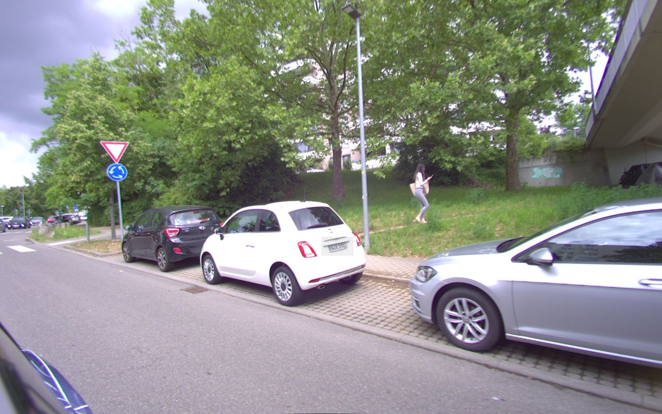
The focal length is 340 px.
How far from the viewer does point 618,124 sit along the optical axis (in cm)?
1666

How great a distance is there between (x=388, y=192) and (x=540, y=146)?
40.6ft

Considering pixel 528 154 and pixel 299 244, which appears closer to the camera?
pixel 299 244

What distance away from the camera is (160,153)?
20.3 metres

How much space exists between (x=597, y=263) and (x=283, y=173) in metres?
22.5

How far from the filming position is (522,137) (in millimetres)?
67838

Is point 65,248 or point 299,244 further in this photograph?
point 65,248

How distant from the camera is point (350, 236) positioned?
5581 mm

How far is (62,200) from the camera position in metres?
29.8

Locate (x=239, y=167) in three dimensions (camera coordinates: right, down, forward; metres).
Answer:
(-4.25, -1.85, 16.90)

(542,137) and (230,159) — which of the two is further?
(542,137)

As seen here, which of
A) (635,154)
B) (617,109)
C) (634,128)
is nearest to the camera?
(617,109)

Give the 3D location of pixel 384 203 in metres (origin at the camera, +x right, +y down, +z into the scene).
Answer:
(2.78, -0.12, 16.18)

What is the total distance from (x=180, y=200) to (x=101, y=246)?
249 inches

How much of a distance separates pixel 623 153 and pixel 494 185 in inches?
313

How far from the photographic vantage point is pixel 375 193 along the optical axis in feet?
66.0

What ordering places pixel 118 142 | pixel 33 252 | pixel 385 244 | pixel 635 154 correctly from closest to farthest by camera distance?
pixel 385 244
pixel 118 142
pixel 33 252
pixel 635 154

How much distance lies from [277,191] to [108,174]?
34.6 feet

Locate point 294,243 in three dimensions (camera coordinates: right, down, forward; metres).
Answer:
(-0.45, 0.52, 4.98)

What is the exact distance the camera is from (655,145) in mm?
21470

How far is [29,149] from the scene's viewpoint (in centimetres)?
3392

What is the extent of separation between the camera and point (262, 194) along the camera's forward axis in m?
20.5

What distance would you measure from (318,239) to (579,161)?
27.4m
